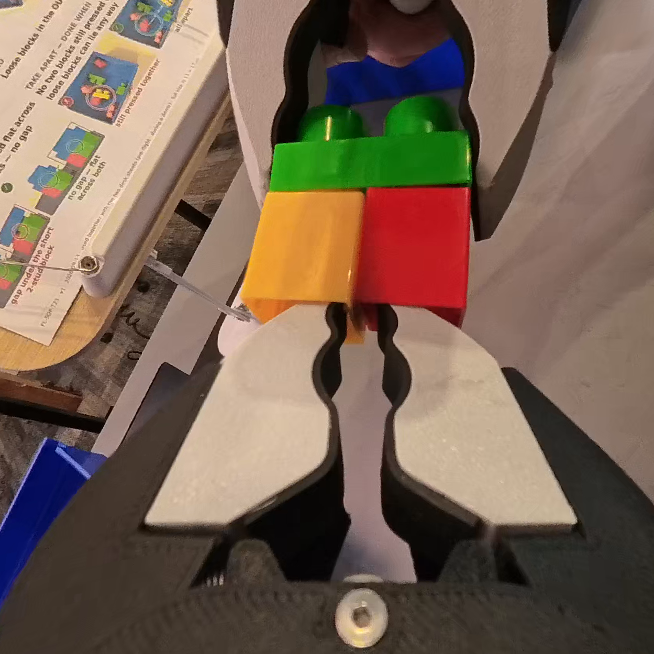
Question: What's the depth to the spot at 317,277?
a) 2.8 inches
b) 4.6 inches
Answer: b)

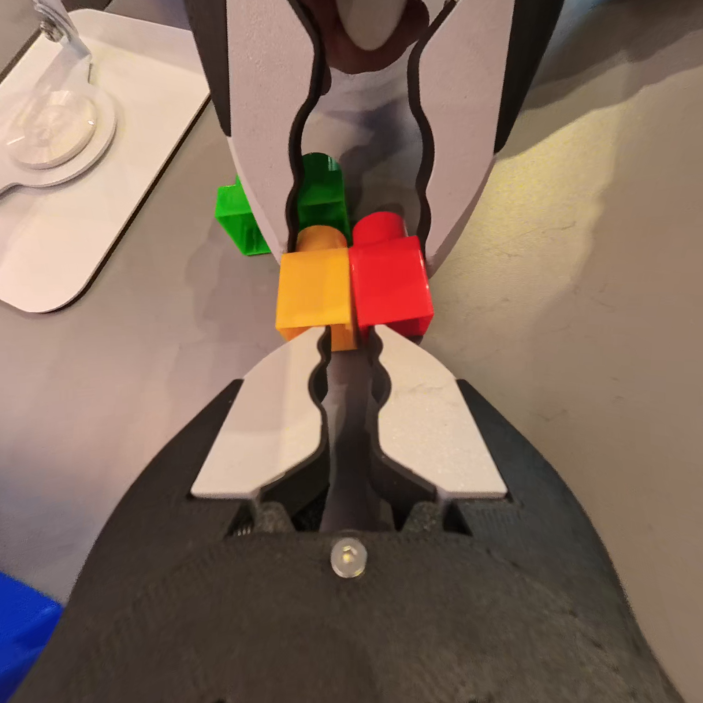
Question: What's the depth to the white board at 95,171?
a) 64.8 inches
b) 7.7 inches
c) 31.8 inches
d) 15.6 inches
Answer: b)

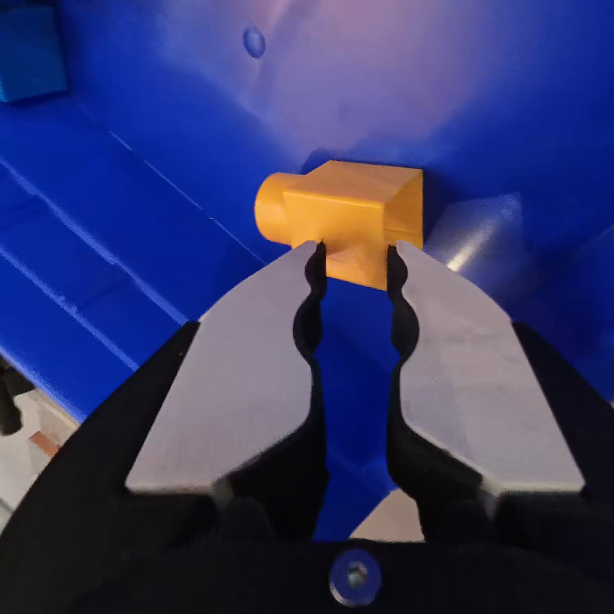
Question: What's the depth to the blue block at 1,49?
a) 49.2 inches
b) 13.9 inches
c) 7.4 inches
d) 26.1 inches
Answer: c)

